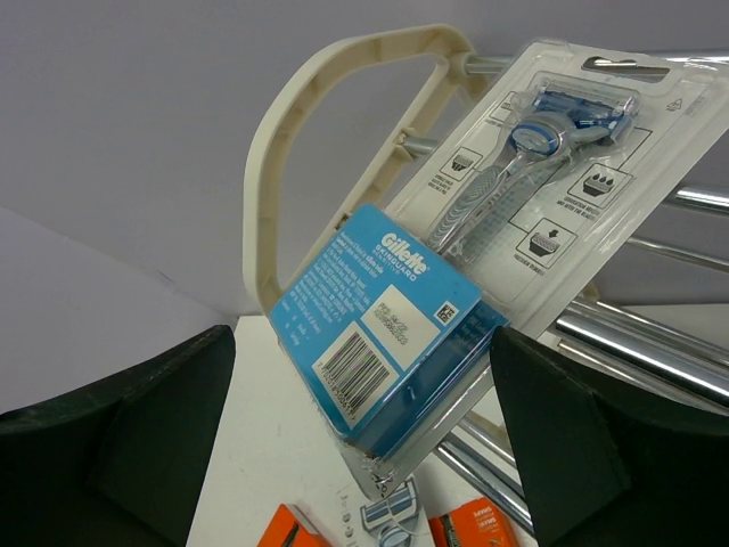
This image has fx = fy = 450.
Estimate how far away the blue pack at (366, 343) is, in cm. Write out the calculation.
Physical size ~ 6.9 cm
Edge pixels: (316, 401), (442, 259)
Size in pixels = sqrt((442 - 316)**2 + (401 - 259)**2) = 190 px
Depth = focal length * physical size / size in pixels = 450 * 6.9 / 190 = 16.3 cm
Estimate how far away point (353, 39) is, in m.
0.214
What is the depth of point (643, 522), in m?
0.067
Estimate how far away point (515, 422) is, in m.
0.122
